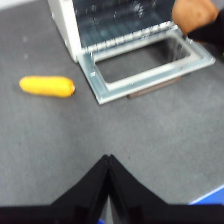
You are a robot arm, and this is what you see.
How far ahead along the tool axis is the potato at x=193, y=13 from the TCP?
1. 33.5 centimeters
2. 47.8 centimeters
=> 1
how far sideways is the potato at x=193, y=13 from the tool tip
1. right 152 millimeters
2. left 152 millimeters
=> 1
